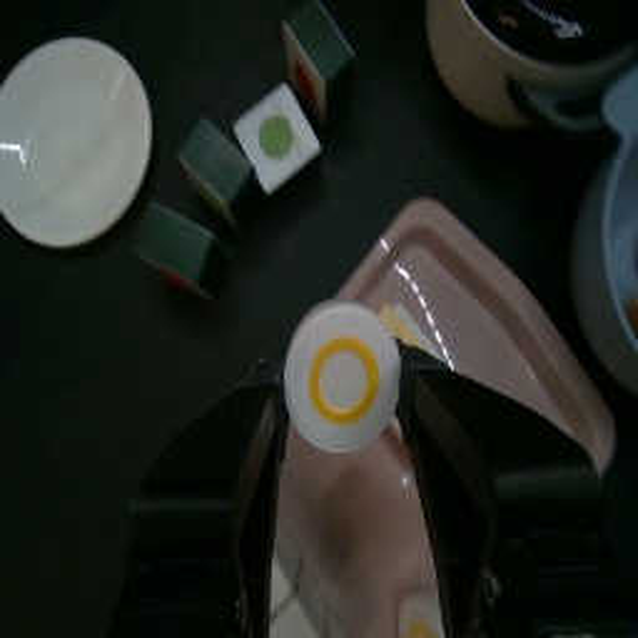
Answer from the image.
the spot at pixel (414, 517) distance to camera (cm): 20.8
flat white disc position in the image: (73, 113)
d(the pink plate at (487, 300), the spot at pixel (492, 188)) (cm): 5.3
